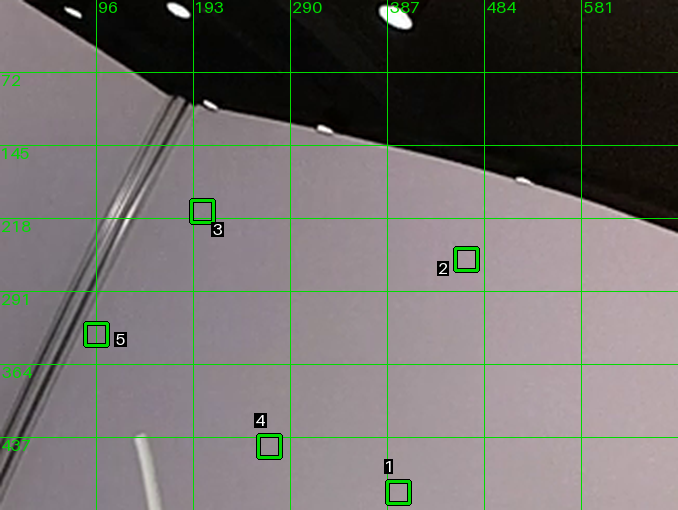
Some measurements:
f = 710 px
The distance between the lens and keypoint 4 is 690 mm.
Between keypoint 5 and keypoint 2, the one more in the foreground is keypoint 2.
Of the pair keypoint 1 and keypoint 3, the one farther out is keypoint 3.
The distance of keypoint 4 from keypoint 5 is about 345 mm.
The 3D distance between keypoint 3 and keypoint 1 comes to 446 mm.
